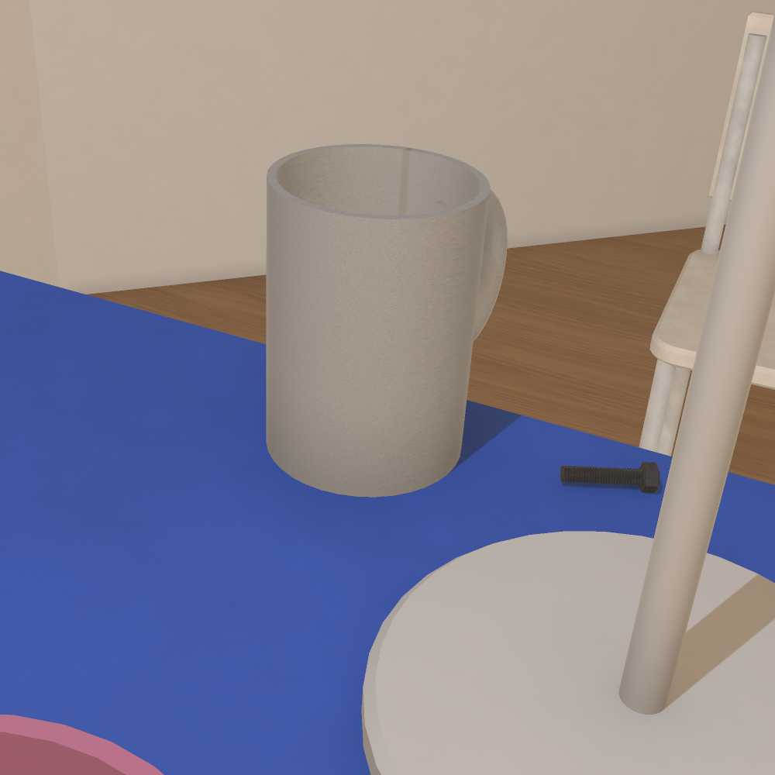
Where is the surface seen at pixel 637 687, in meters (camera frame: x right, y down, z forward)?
(0.062, 0.074, 0.264)

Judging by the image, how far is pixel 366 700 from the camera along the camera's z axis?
269mm

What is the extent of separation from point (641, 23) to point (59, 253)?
160.5cm

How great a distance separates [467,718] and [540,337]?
229.6 centimetres

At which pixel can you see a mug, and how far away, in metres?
(375,312), 0.329 metres

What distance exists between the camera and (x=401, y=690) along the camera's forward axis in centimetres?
26.9

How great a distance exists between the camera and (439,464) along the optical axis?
14.59 inches

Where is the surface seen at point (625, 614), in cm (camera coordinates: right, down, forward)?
(6.7, 6.4, 29.9)

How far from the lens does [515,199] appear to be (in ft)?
9.60

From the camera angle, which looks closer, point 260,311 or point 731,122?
point 731,122

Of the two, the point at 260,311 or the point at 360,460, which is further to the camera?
the point at 260,311

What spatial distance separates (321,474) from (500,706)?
0.393 feet

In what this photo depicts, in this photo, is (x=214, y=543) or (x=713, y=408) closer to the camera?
(x=713, y=408)

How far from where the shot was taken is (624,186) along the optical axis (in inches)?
119.85

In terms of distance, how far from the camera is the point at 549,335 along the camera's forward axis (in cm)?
253.4

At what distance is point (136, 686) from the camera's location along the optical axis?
28.4 cm

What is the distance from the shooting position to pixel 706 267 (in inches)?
69.22

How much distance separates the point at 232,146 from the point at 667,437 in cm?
124.3
